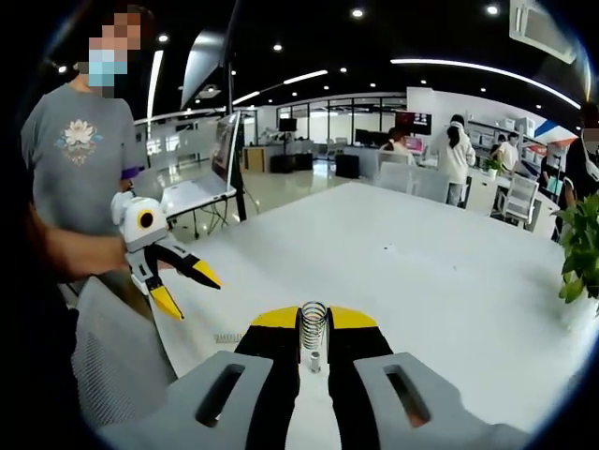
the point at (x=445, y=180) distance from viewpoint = 87 cm
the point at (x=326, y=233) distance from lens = 63 cm
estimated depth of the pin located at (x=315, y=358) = 21 cm
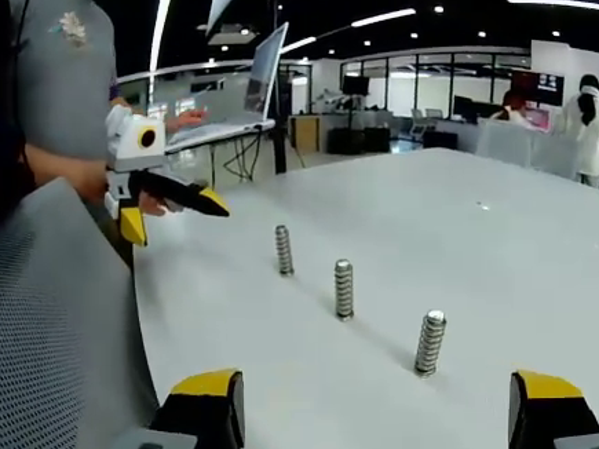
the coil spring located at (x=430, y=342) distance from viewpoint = 17 cm
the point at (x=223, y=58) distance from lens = 515 cm
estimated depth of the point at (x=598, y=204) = 47 cm
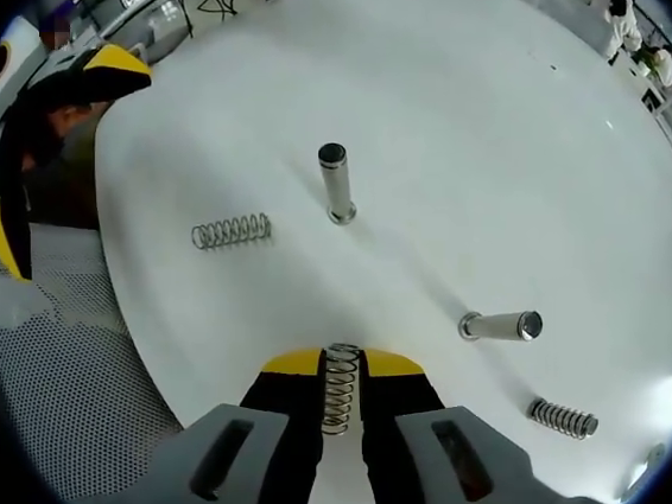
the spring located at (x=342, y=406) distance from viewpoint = 12 cm
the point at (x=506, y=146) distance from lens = 15 cm
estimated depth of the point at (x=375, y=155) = 15 cm
